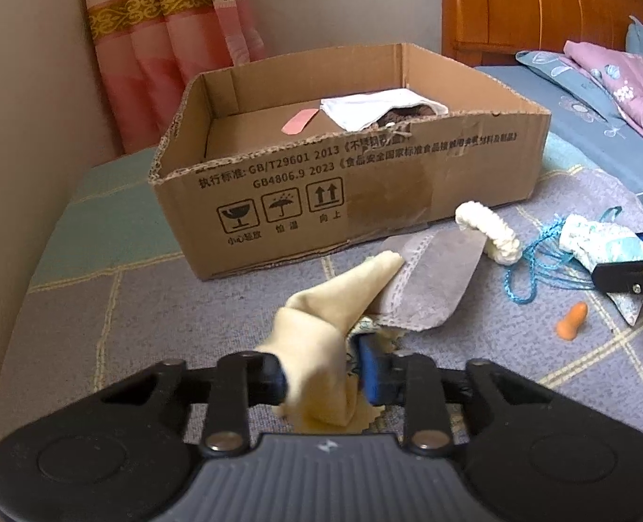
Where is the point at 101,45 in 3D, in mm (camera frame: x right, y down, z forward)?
(-389, -375, 439)

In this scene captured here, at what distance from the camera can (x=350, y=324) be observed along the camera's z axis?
13.8 cm

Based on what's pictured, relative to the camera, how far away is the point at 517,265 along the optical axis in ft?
0.643

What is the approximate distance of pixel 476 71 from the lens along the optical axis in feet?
0.816

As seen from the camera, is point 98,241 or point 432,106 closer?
point 98,241

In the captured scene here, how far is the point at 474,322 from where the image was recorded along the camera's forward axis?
172mm

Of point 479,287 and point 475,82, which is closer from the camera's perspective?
point 479,287

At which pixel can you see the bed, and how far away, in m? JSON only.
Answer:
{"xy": [95, 315], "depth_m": 0.198}

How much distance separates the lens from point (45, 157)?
12.21 inches

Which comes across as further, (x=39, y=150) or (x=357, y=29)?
(x=357, y=29)

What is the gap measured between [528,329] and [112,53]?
69.1cm

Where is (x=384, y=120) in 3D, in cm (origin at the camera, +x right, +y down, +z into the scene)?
(5.4, -12.3, 28.5)

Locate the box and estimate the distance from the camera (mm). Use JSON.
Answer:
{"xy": [355, 184], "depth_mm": 186}

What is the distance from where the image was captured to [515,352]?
15.6cm

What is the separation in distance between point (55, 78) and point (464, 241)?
1.740 feet

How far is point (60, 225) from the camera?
0.281 meters

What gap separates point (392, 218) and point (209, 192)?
0.358 feet

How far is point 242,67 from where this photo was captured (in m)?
0.334

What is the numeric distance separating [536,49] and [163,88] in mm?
1138
